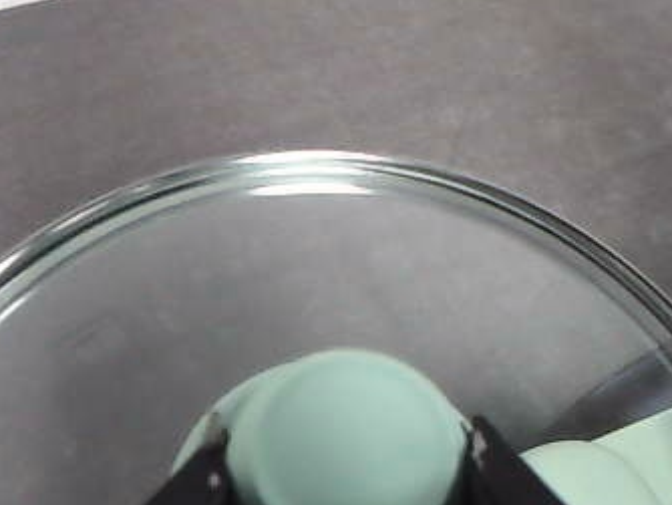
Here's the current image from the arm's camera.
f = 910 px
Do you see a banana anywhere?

No, there isn't one.

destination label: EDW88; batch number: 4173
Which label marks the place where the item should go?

The item should go to the place labelled EDW88.

I'd like the distance from the camera to the spot at (512, 33).

around 55.1 cm

So how far away from us is the spot at (600, 455) in this picture?

around 30.1 cm

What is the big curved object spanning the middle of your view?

A clear glass lid.

Out of the spot at (308, 141) and the spot at (351, 403), which is closer in?

the spot at (351, 403)

The dark desk at (294, 55): how much farther than the spot at (310, 266)?

around 35.5 cm

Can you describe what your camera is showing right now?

A clear, round, glass-like object with a shiny rim rests on a grey-brown surface, with pale green parts and dark gripper pieces at the bottom of the view.

